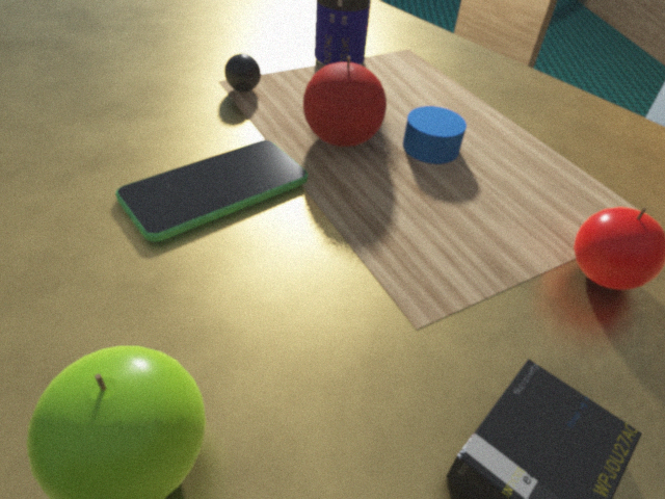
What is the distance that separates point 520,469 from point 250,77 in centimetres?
46.1

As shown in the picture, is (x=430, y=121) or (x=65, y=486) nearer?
(x=65, y=486)

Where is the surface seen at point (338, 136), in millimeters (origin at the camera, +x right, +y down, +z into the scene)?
(6, -106, 481)

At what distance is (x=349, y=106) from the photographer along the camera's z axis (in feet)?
1.514

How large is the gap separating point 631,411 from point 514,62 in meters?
0.524

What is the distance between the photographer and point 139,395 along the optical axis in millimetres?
231

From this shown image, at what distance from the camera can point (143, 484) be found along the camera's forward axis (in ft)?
0.741

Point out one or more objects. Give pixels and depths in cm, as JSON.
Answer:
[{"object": "phone", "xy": [209, 189], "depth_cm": 43.8}, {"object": "cylinder", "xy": [433, 134], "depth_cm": 48.4}, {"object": "ball", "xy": [242, 72], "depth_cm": 55.2}, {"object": "box", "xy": [544, 444], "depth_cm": 27.1}]

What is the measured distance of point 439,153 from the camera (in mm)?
495

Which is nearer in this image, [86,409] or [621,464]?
[86,409]

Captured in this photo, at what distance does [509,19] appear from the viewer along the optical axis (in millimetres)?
1729

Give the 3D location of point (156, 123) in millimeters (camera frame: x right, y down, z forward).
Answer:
(-179, -128, 524)

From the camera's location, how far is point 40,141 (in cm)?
48.7

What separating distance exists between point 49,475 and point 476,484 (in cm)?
20.3

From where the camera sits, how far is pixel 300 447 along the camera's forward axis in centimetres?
29.1

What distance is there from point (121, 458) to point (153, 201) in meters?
0.248

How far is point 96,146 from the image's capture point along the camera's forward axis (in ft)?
1.602
